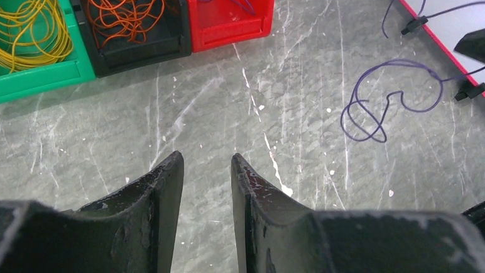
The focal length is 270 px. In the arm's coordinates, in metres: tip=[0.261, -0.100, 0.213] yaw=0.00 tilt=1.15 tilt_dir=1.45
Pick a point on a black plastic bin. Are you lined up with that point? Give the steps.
Black plastic bin: at (123, 56)
Spot straight below the gripper: (171, 176)
Error right in the image ~ -0.068 m
Error up in the image ~ 0.135 m
Image right, in the arm's axes = (cos(yaw), sin(yaw)) = (cos(0.00), sin(0.00)) = (1.000, 0.000)
Image up, in the arm's axes = (-sin(yaw), cos(yaw)) = (0.000, 1.000)
Move = error right * image right + error up * image up = -0.068 * (1.000, 0.000) + 0.135 * (0.000, 1.000) = (-0.068, 0.135) m
Target = tip + move = (0.261, -0.100) + (-0.068, 0.135) = (0.193, 0.035) m
Distance to move = sqrt((-0.068)**2 + 0.135**2) = 0.151 m
Lined up (within 0.02 m)? 0.151 >= 0.02, so no
